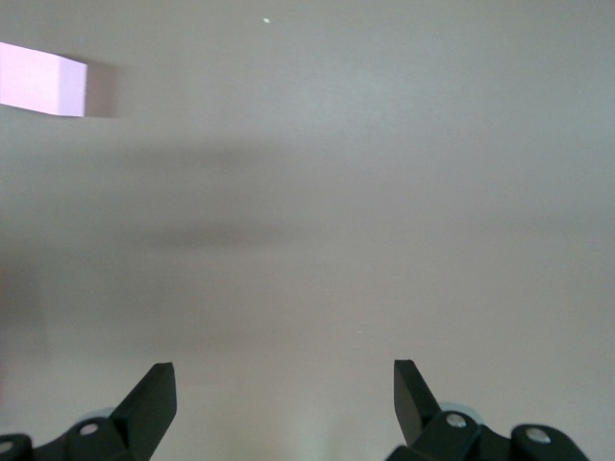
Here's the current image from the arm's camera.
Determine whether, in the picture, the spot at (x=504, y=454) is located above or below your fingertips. The spot at (x=504, y=454) appears below the fingertips in the picture.
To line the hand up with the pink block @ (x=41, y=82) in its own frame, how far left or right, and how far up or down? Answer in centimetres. Move the gripper 27.4cm left and 19.2cm up.
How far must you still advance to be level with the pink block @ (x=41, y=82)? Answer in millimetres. Approx. 257mm.
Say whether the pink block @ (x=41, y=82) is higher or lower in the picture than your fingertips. The pink block @ (x=41, y=82) is higher in the picture.
